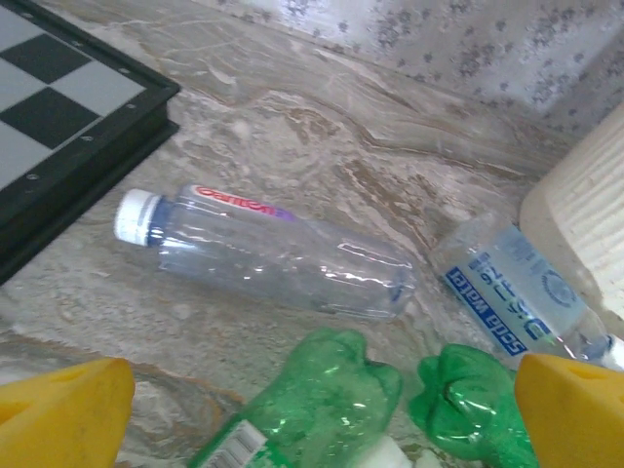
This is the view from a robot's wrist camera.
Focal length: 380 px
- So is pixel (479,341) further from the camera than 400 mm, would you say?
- No.
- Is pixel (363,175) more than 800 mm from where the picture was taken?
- No.
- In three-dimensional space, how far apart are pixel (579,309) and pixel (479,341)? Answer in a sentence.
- It's about 72 mm.
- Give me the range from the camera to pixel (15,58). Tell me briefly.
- Depth: 246 mm.
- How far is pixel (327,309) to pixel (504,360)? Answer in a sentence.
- The distance is about 151 mm.
